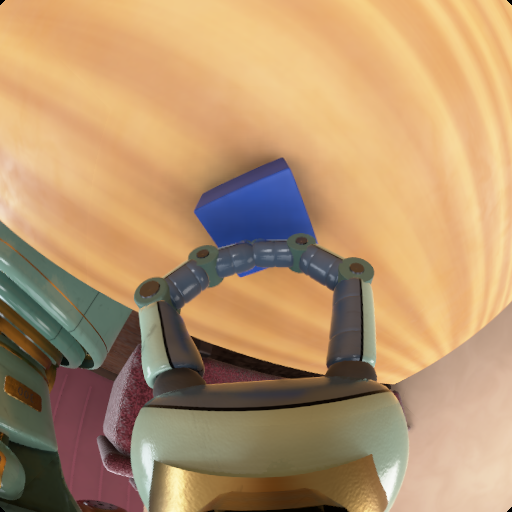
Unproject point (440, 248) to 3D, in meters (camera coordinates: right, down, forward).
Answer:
(0.147, -0.006, 0.128)

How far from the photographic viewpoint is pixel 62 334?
0.182 metres

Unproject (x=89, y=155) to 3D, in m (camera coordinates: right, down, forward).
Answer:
(-0.090, -0.054, 0.083)

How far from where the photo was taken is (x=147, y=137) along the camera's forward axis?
83mm

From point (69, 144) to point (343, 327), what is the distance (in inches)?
5.92

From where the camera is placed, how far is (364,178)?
0.098 metres

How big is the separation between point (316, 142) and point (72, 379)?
8.430ft

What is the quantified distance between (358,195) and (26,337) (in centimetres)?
37.8

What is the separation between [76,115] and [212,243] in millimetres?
110

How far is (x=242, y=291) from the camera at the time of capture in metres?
0.148

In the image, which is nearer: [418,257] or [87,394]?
[418,257]

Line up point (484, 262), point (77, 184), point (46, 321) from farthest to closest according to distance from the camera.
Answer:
point (46, 321)
point (484, 262)
point (77, 184)

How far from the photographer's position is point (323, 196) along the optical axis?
10.5 centimetres

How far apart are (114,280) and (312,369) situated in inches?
9.86

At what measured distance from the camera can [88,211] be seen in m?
0.104

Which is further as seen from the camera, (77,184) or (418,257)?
(418,257)

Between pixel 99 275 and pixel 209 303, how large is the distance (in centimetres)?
9.2

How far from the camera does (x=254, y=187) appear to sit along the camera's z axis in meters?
0.082

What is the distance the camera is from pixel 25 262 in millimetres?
139

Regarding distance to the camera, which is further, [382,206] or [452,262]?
[452,262]

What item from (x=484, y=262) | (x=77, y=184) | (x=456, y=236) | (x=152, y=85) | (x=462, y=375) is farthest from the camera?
(x=462, y=375)

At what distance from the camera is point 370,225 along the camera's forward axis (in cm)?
11.6

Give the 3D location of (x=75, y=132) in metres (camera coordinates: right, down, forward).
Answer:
(-0.097, -0.066, 0.073)
